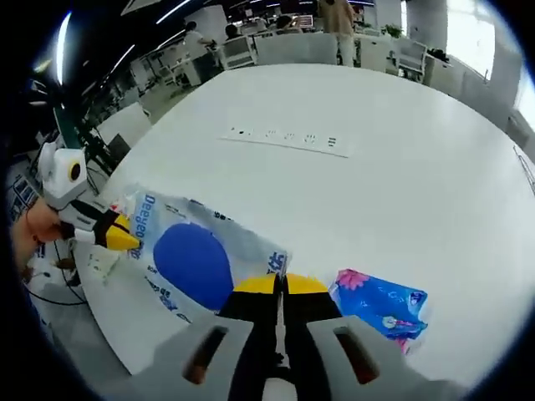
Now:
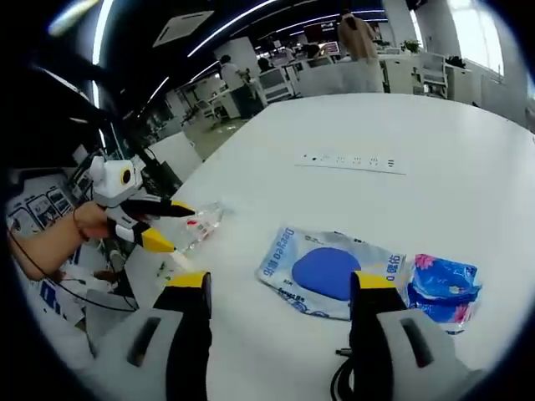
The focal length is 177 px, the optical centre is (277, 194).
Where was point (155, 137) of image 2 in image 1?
[116, 107]
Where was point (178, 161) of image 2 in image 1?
[131, 132]
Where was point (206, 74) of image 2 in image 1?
[173, 41]
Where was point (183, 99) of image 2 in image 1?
[148, 67]
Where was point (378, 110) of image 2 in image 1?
[333, 82]
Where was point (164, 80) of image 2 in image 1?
[129, 49]
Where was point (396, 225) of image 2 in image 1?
[321, 223]
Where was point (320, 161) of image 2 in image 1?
[247, 135]
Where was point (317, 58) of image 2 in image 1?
[287, 28]
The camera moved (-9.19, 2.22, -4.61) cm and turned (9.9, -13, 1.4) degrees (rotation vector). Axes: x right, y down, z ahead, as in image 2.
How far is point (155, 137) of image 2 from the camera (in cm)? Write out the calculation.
In image 1: (116, 107)
Lens distortion: too large to triangulate
Estimated depth ≈ 411.2 cm
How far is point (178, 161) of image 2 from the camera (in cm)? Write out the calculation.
In image 1: (131, 132)
Lens distortion: too large to triangulate
Estimated depth ≈ 190.9 cm
